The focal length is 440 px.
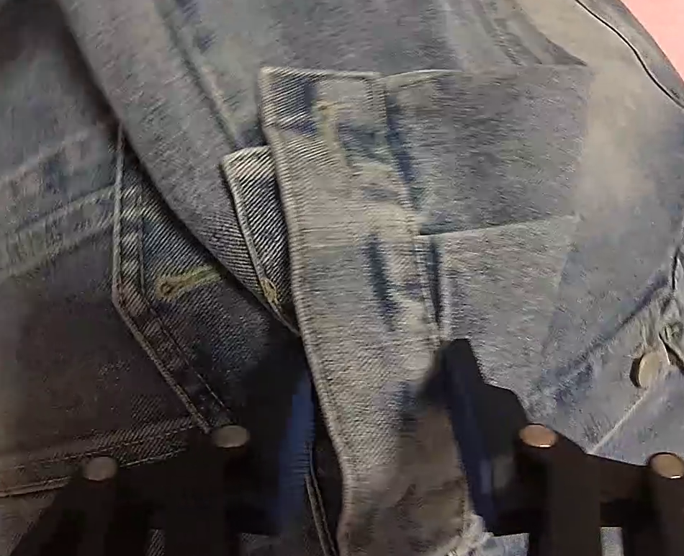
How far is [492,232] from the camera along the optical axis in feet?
0.440

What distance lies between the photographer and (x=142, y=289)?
0.399ft

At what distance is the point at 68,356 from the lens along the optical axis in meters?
0.116

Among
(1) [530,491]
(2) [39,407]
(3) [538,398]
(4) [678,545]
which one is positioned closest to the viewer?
(4) [678,545]

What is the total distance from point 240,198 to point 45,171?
0.073 meters

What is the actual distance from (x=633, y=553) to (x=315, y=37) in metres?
0.159

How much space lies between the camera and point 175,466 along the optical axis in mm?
71

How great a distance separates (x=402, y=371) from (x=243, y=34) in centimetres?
10.8

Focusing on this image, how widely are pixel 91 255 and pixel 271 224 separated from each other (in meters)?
0.059

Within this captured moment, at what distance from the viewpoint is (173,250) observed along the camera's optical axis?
0.398 ft

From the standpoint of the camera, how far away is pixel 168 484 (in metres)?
0.067

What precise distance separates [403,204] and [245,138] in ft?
0.161

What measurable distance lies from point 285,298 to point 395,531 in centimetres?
7.8

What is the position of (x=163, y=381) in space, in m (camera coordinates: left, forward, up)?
(0.053, 0.121, -0.031)

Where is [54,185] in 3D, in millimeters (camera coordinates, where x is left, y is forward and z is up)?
(94, 120, 28)

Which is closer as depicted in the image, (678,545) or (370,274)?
(678,545)

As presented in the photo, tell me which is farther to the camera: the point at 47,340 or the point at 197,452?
the point at 47,340

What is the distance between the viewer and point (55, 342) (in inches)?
4.53

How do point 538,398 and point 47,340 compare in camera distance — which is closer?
point 47,340

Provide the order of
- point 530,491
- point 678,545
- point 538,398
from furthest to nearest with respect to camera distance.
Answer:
point 538,398 > point 530,491 > point 678,545

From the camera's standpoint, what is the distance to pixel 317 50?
12.7cm

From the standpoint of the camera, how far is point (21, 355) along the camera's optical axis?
11.1cm

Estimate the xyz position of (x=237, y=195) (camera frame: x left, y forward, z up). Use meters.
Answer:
(0.028, 0.115, 0.022)
